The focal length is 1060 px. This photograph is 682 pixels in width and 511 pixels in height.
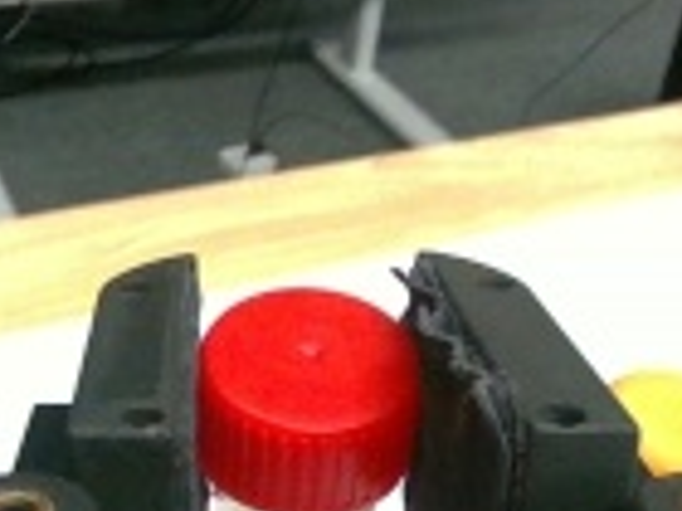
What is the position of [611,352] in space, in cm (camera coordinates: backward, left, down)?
(-36.5, -8.8, 3.3)

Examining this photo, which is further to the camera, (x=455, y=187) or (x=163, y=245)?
(x=455, y=187)

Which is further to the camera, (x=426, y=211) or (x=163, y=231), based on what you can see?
(x=426, y=211)

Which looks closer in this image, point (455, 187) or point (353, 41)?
point (455, 187)

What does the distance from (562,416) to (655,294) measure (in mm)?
335

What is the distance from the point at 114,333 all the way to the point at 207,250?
32.9 centimetres

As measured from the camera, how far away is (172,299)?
0.308 feet

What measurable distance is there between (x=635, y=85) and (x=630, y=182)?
5.515 ft

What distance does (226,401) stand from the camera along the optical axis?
0.092 metres

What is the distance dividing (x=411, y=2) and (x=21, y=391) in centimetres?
214.5

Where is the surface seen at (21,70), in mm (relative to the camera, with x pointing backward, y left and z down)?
(-1839, 569, -329)

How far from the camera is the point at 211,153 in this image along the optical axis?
1.688 metres

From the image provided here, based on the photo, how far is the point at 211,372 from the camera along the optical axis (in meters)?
0.094

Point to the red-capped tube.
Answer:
(294,459)

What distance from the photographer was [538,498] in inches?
3.01

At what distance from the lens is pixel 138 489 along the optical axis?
0.074m

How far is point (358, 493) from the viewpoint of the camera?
0.308ft

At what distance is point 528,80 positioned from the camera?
208.0cm
